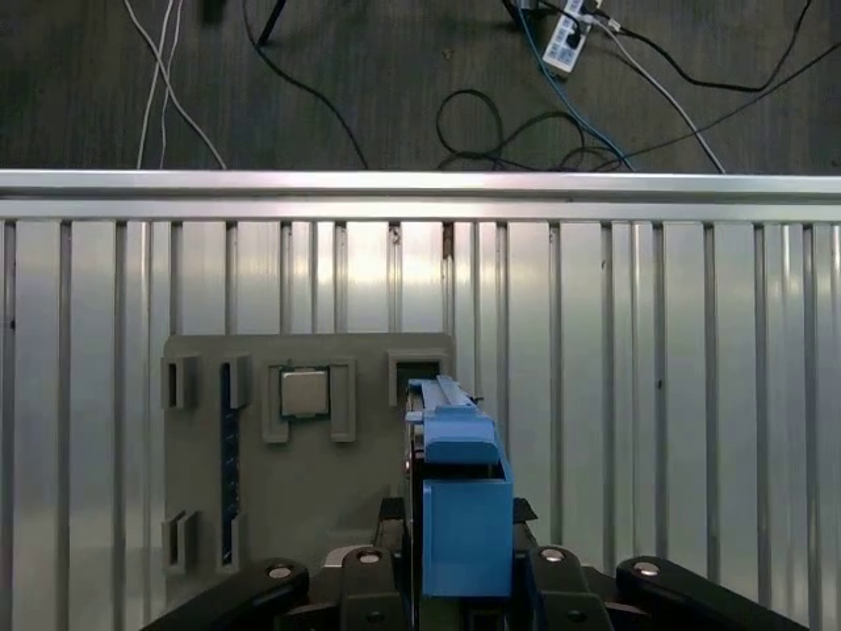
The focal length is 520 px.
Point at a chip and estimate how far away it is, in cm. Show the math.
Location: (304, 393)
Edges: (304, 368), (304, 417)
Size in pixels = 417 - 368 = 49 px
Real size: about 3.4 cm
Depth = focal length * real size / size in pixels = 520 * 3.4 / 49 = 36.1 cm
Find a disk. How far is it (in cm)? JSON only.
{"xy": [455, 500], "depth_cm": 11.8}
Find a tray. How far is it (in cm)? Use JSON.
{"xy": [197, 459], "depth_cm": 36.8}
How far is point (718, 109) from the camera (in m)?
1.281
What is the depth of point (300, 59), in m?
1.233
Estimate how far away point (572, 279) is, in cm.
39.2
